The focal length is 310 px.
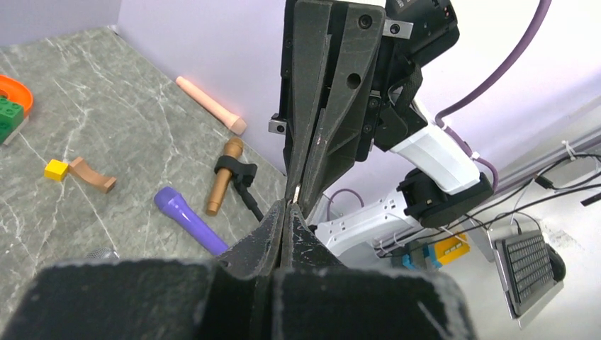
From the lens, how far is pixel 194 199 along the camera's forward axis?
67.9 centimetres

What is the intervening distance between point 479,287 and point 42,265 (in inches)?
50.14

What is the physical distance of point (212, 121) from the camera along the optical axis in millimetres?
850

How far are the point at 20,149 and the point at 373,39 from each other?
0.641 m

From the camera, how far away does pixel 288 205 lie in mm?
136

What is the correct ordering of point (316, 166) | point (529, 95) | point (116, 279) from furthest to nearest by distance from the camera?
point (529, 95) > point (316, 166) > point (116, 279)

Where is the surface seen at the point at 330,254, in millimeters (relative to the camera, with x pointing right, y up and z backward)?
(8, -22, -82)

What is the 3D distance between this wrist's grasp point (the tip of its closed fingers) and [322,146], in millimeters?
39

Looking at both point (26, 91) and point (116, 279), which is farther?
point (26, 91)

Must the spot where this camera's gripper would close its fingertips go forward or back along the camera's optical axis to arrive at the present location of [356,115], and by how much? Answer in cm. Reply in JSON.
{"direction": "forward", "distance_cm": 4.6}

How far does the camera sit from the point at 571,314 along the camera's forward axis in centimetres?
111.7

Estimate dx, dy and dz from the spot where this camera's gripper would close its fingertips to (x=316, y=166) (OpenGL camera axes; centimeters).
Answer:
(1.5, 2.1, -1.2)

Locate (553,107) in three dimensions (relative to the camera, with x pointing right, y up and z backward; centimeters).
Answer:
(55.5, 14.1, -66.0)

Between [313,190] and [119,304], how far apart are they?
13.2 cm

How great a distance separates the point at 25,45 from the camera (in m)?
0.644

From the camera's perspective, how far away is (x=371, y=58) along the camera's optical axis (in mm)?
172

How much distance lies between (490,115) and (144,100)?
2.702ft

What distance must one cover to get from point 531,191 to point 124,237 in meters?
0.861

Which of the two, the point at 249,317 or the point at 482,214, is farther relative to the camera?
the point at 482,214

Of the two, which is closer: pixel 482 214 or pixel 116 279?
pixel 116 279

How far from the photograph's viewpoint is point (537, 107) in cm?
66.8

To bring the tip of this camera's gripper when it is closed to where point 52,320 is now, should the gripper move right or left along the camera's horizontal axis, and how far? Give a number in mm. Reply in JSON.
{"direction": "left", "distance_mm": 19}

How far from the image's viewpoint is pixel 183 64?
0.844m

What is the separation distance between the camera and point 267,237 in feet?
0.319

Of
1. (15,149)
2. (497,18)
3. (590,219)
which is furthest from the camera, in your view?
(590,219)

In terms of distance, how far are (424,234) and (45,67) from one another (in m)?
1.003

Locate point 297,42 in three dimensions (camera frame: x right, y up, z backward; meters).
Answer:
(-0.001, 0.075, -0.176)
